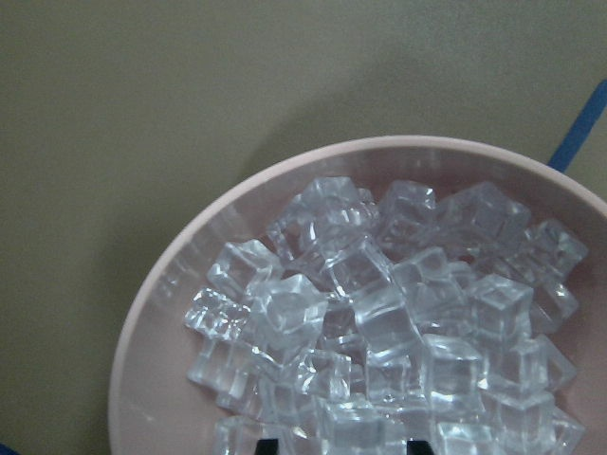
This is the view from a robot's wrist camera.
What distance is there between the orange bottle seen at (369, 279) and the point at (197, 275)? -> Not visible.
